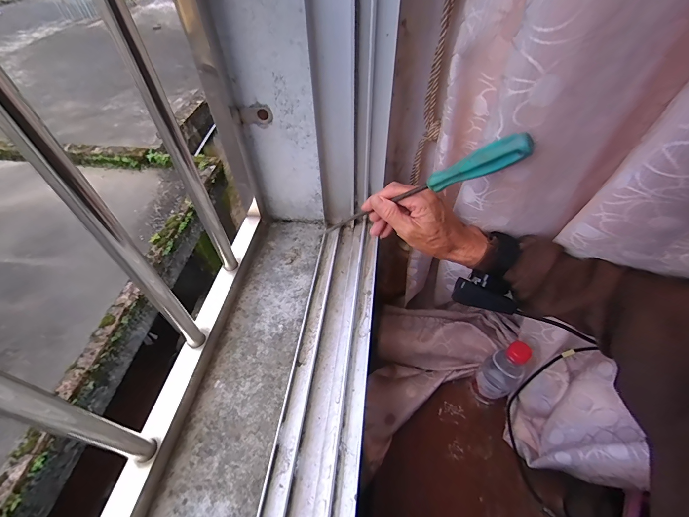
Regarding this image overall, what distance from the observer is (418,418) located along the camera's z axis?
1.953ft

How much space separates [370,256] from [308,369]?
6.99 inches

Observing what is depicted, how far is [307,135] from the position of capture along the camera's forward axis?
419 mm

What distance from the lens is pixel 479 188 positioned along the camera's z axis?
1.135ft

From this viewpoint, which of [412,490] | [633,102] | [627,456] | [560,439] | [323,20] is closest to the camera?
[633,102]

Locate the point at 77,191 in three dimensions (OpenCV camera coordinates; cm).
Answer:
(-17.2, -4.3, 20.4)

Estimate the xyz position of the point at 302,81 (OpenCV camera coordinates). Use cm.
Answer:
(-4.9, -20.6, 36.8)

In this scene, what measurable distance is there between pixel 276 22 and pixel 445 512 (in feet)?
2.356

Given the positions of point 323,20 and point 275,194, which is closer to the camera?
point 323,20

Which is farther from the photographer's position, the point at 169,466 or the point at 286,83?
the point at 286,83

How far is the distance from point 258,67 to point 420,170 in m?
0.255

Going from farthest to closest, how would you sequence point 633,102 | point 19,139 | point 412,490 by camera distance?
point 412,490
point 633,102
point 19,139

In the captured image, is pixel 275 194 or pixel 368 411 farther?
pixel 368 411

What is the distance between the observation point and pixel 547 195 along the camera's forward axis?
13.15 inches

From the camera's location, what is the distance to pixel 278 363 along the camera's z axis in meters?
0.376

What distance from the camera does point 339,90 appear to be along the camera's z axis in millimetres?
346

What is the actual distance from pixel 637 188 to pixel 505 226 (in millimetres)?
165

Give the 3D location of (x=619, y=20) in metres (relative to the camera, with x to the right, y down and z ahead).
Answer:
(0.165, -0.143, 0.191)

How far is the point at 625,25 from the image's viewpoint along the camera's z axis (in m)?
0.193

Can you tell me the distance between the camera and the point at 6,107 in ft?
0.537

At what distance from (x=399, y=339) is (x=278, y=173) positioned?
0.384 m

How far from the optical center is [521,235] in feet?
1.316

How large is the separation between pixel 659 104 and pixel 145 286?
45.8cm
